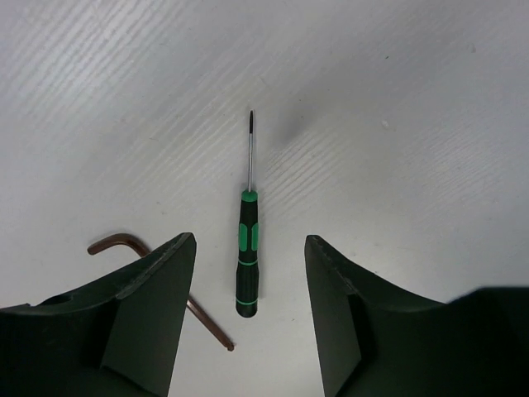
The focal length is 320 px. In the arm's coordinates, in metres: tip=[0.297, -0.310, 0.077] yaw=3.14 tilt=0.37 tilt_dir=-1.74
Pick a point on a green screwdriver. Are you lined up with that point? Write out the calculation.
Green screwdriver: at (249, 225)
Spot straight below the gripper: (246, 188)
Error right in the image ≈ 0.000 m
Error up in the image ≈ -0.022 m
Image right, in the arm's axes = (cos(yaw), sin(yaw)) = (cos(3.14), sin(3.14)) = (-1.000, 0.002)
Image up, in the arm's axes = (-sin(yaw), cos(yaw)) = (-0.002, -1.000)
Move = error right × image right + error up × image up = 0.000 × (-1.000, 0.002) + (-0.022) × (-0.002, -1.000) = (0.000, 0.022) m
Goal = tip + move = (0.297, -0.310) + (0.000, 0.022) = (0.297, -0.288) m
Distance to move = √(0.000² + 0.022²) = 0.022 m
Lined up (within 0.02 m)? 0.022 ≥ 0.02, so no
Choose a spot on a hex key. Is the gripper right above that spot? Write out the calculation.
Hex key: at (121, 239)
Spot straight below the gripper: (246, 188)
Error right in the image ≈ -0.085 m
Error up in the image ≈ -0.039 m
Image right, in the arm's axes = (cos(yaw), sin(yaw)) = (cos(3.14), sin(3.14)) = (-1.000, 0.002)
Image up, in the arm's axes = (-sin(yaw), cos(yaw)) = (-0.002, -1.000)
Move = error right × image right + error up × image up = -0.085 × (-1.000, 0.002) + (-0.039) × (-0.002, -1.000) = (0.085, 0.039) m
Goal = tip + move = (0.297, -0.310) + (0.085, 0.039) = (0.382, -0.271) m
Distance to move = √(0.085² + 0.039²) = 0.094 m
Lined up (within 0.02 m)? 0.094 ≥ 0.02, so no
